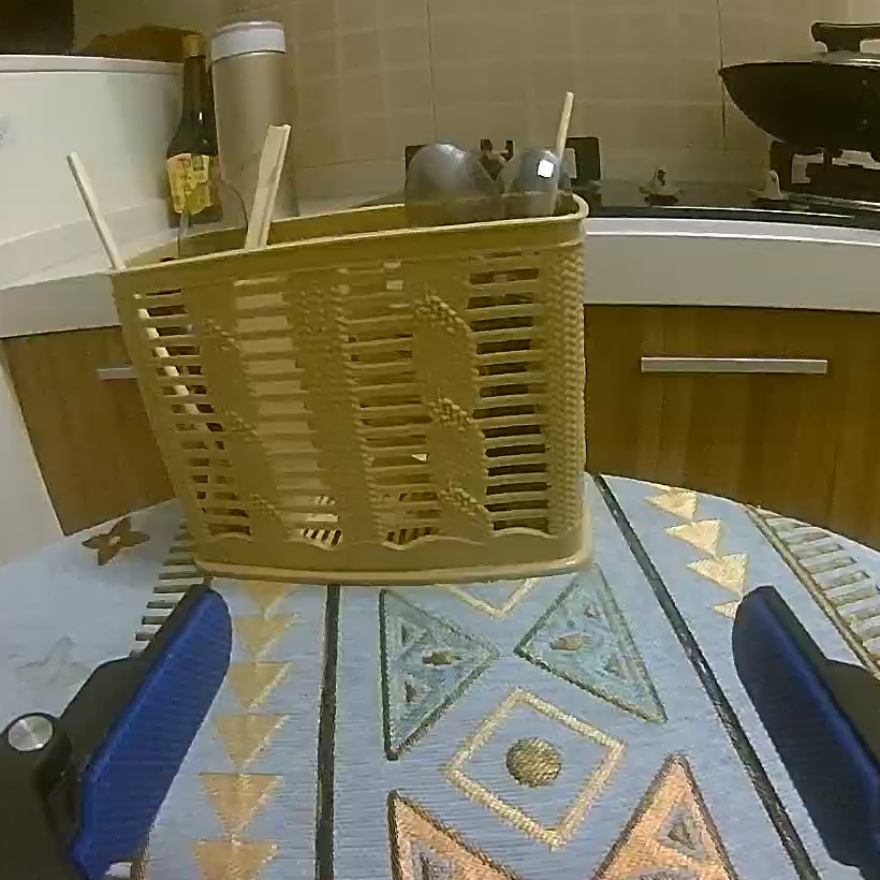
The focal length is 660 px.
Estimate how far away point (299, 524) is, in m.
0.272
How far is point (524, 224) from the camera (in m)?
0.210
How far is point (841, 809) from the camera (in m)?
0.063
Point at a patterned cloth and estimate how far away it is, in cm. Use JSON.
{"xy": [474, 850], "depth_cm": 16.2}
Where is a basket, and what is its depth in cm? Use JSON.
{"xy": [367, 390], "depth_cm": 24.0}
